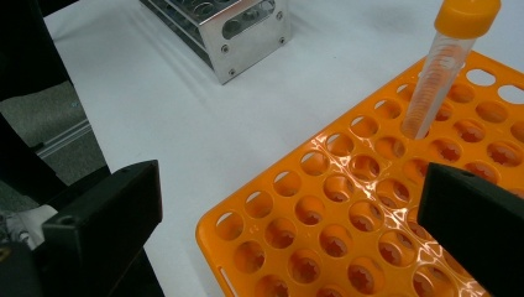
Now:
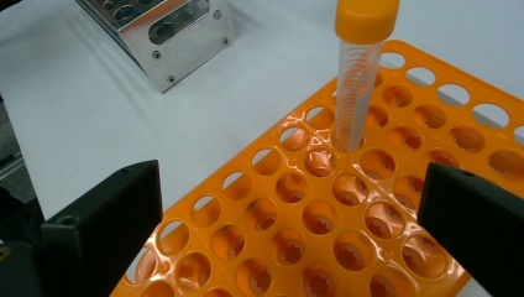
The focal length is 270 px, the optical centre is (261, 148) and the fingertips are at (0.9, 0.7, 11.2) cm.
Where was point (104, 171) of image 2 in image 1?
[169, 152]
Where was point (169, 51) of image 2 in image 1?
[236, 46]
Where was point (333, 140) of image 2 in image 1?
[401, 128]
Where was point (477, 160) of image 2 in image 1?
out of view
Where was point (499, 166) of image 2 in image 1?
out of view
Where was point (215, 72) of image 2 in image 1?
[271, 68]
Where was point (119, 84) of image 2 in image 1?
[180, 75]
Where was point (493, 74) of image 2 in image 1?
out of view
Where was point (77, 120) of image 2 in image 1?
[142, 105]
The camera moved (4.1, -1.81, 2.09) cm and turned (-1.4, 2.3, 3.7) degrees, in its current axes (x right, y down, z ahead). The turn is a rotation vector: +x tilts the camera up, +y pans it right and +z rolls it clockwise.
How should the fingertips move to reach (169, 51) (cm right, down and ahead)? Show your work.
Match in image 1: (236, 46)
Lens distortion: small
Without the rotation = (236, 46) rotated by (1.4, -2.3, -3.7) degrees = (218, 40)
Shift in x = 218 - 169 = 49 px
Pixels from centre = 218 - 261 = -43 px
Depth = (focal length · move right - pixels from centre · move ahead) / shift = (270 · 4.1 - (-43) · 2.09) / 49 = (1107 - (-89.87)) / 49 = 1196.87 / 49 = 24.4 cm
Right of the camera = (x - centre x) · depth / focal length = (169 - 261) · 24.4 / 270 = -8.3 cm
Down from the camera = (y - centre y) · depth / focal length = (51 - 148) · 24.4 / 270 = -8.8 cm
From the fingertips = (right, down, depth) - fingertips = (-8.3, -8.8, 24.4) - (0.9, 0.7, 11.2) = (-9.2, -9.5, 13.2) cm
Between the fingers? no
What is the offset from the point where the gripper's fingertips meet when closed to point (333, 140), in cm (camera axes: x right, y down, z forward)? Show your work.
Match in image 1: (401, 128)
Lens distortion: small
Without the rotation = (401, 128) rotated by (1.4, -2.3, -3.7) degrees = (386, 113)
Shift in x = 386 - 333 = 53 px
Pixels from centre = 386 - 261 = 125 px
Depth = (focal length · move right - pixels from centre · move ahead) / shift = (270 · 4.1 - 125 · 2.09) / 53 = (1107 - 261.25) / 53 = 845.75 / 53 = 16.0 cm
Right of the camera = (x - centre x) · depth / focal length = (333 - 261) · 16.0 / 270 = 4.3 cm
Down from the camera = (y - centre y) · depth / focal length = (140 - 148) · 16.0 / 270 = -0.5 cm
From the fingertips = (right, down, depth) - fingertips = (4.3, -0.5, 16.0) - (0.9, 0.7, 11.2) = (3.4, -1.2, 4.8) cm
Between the fingers? no
